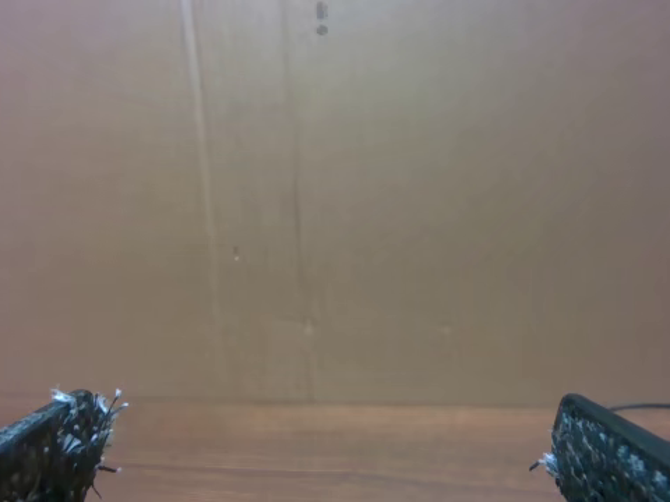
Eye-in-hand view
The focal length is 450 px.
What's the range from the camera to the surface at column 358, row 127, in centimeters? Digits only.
59.1
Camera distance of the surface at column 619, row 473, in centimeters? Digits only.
7.5
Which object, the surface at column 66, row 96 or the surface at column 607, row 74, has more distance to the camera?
surface at column 66, row 96
